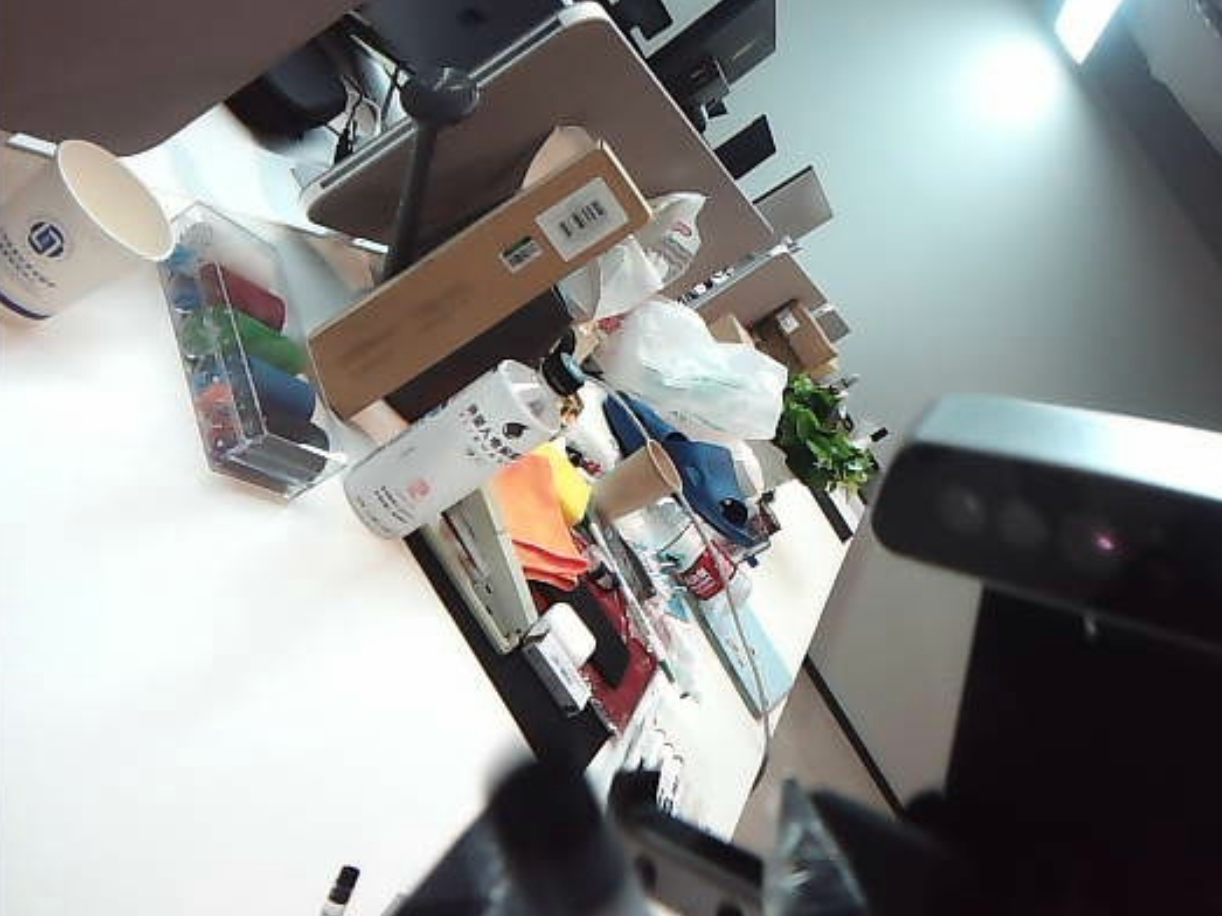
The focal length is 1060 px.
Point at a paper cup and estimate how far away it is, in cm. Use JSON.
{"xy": [85, 223], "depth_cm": 54.0}
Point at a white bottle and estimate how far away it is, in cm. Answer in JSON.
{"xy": [498, 417], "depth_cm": 75.2}
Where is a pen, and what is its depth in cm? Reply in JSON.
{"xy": [332, 907], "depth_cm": 39.0}
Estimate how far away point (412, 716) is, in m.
0.69
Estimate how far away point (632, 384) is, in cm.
160.3
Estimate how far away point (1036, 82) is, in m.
4.54
